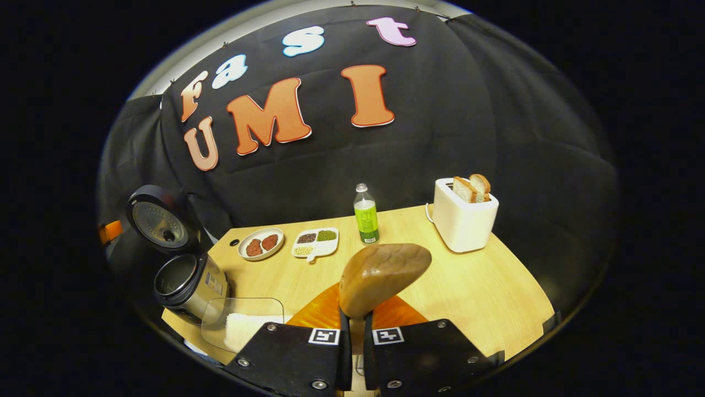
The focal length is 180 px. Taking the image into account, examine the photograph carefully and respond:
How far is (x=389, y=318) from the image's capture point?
0.081m

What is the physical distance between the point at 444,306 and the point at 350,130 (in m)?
0.676

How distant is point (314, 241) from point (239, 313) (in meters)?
0.368

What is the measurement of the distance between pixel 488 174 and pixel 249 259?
1080 millimetres

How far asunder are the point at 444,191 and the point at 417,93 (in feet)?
1.510

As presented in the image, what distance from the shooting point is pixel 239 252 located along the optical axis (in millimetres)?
549

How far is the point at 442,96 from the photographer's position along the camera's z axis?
52.5 cm

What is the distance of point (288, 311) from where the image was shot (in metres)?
0.316

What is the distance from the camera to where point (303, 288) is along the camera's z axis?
0.394m

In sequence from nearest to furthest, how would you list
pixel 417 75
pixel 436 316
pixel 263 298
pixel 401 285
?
1. pixel 401 285
2. pixel 436 316
3. pixel 263 298
4. pixel 417 75

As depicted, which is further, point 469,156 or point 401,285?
point 469,156

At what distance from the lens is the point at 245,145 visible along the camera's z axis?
0.630 meters

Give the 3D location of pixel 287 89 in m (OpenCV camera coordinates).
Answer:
(-0.261, -0.509, 0.521)

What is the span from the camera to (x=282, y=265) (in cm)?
49.5

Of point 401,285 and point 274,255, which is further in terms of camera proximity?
point 274,255

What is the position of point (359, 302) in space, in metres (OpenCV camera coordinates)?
(0.003, 0.059, 0.078)

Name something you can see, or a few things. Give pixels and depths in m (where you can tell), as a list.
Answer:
- wooden table (495, 286)
- open cooker (176, 278)
- wooden spoon (383, 275): 0.070 m
- plate (261, 243): 0.620 m
- green bottle (366, 215): 0.477 m

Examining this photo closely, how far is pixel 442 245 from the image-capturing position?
451 mm
